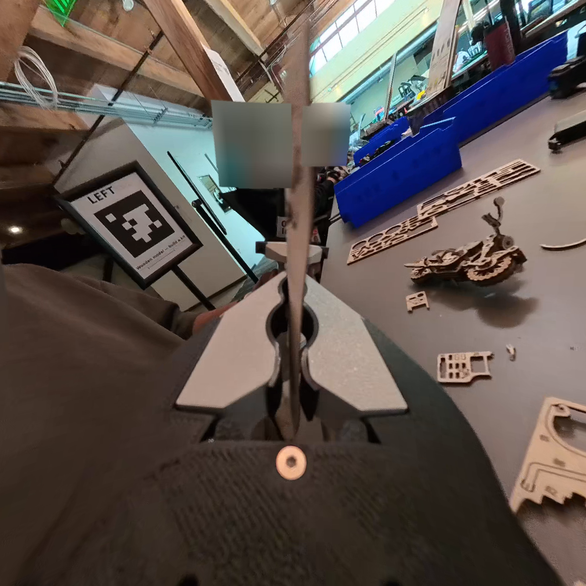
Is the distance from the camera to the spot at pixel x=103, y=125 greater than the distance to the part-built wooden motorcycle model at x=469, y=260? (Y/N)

Y

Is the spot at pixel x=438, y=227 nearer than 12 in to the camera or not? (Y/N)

N

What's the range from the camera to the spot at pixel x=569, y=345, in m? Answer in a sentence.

The estimated depth of the spot at pixel x=569, y=345 from the camera is 0.167 m.

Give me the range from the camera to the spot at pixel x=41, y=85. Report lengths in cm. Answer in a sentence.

The range from the camera to the spot at pixel x=41, y=85 is 256.4 cm.

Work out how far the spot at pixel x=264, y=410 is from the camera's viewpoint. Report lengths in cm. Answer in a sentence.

Measured from the camera, the spot at pixel x=264, y=410 is 7.2 cm away.

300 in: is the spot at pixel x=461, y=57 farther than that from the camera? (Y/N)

N

